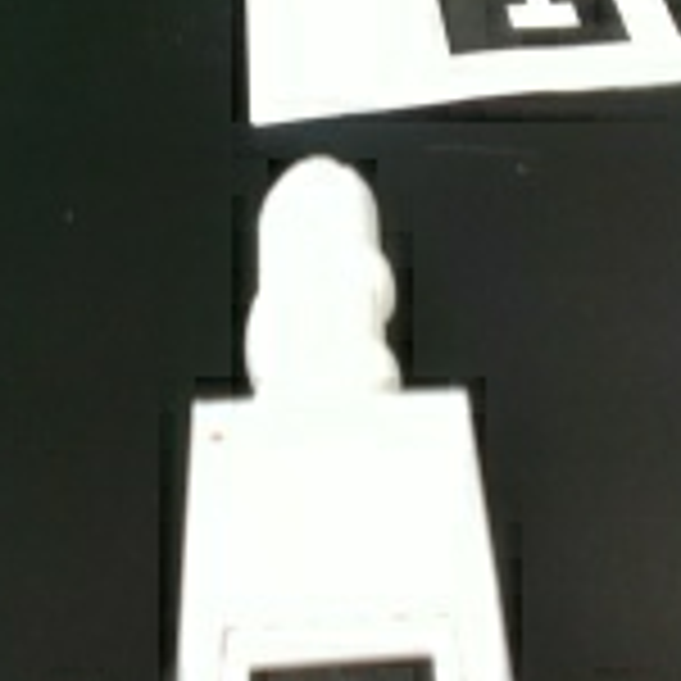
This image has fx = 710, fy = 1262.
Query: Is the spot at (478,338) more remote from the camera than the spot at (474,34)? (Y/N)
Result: N
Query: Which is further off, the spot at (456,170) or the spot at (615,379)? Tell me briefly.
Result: The spot at (456,170), I'd say.
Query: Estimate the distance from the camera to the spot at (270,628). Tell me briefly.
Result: 7.4 centimetres from the camera.
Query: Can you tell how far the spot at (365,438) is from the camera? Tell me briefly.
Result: The depth is 8.3 centimetres.
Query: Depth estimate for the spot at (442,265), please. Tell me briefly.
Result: The spot at (442,265) sits about 15.4 centimetres away.
